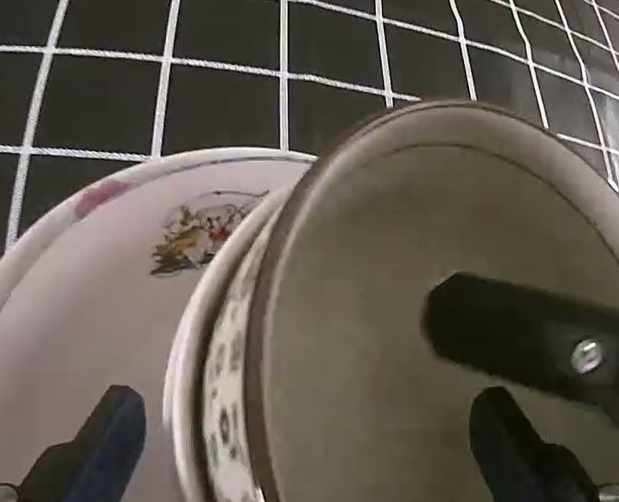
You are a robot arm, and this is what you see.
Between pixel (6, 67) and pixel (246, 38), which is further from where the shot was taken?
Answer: Pixel (246, 38).
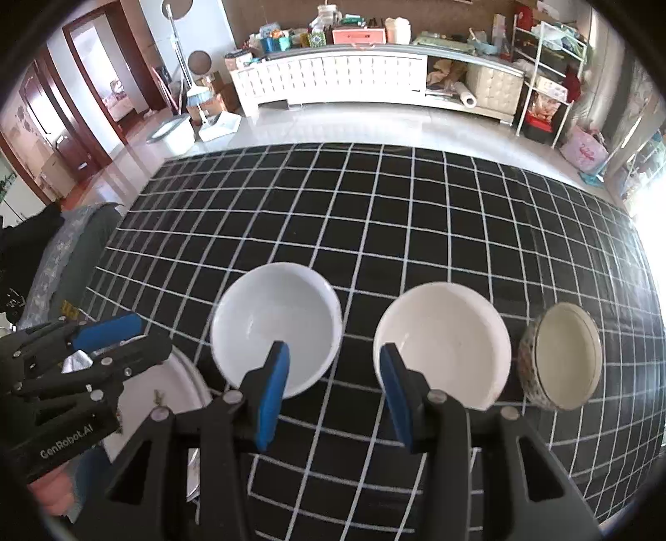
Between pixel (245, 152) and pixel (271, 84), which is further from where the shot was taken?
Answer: Pixel (271, 84).
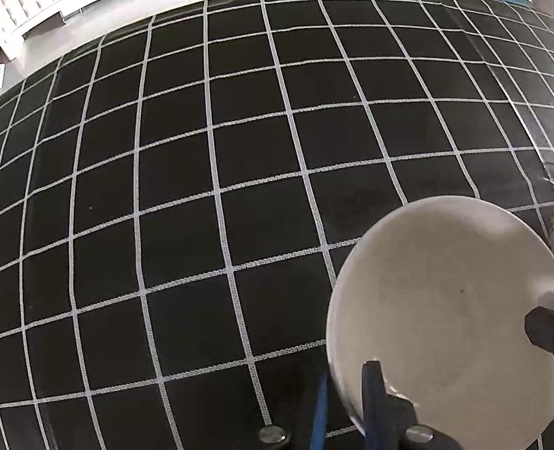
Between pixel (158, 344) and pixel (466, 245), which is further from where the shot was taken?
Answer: Pixel (158, 344).
